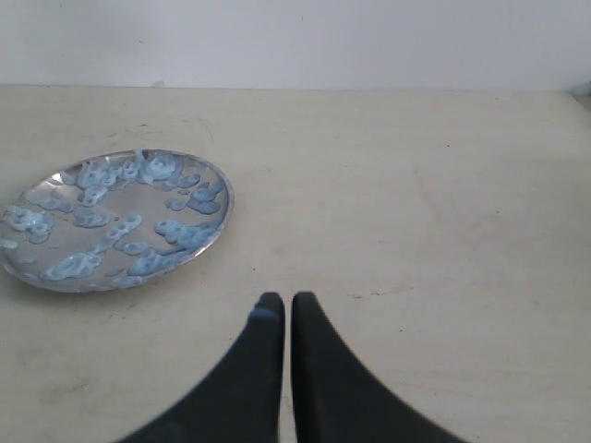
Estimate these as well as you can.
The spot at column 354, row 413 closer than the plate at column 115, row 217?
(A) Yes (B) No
A
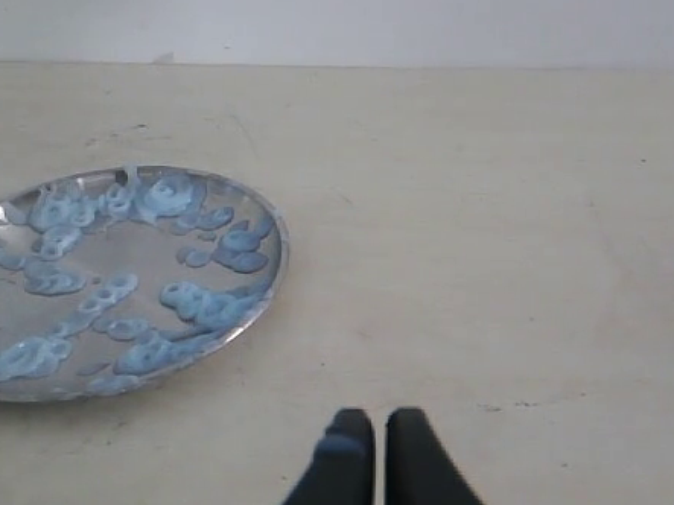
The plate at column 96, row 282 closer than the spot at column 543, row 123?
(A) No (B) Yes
B
